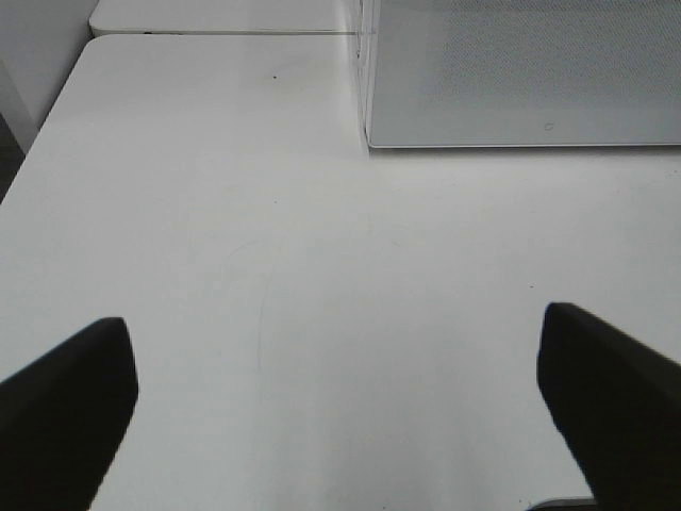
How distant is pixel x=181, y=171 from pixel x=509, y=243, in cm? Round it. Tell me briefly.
The segment joining pixel x=509, y=243 and pixel x=181, y=171 has a length of 32 centimeters.
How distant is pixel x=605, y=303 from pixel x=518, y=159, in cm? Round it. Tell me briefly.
The segment joining pixel x=518, y=159 and pixel x=605, y=303 has a length of 18 centimeters.
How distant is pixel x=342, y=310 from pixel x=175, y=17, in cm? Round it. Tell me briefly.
The segment joining pixel x=175, y=17 and pixel x=342, y=310 has a length of 53 centimeters.
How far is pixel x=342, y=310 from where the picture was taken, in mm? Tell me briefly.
The z-distance from the camera to pixel x=342, y=310 is 423 millimeters.
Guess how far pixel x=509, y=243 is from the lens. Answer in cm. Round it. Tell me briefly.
The distance between the lens and pixel x=509, y=243 is 47 centimeters.
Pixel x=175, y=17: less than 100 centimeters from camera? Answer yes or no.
yes
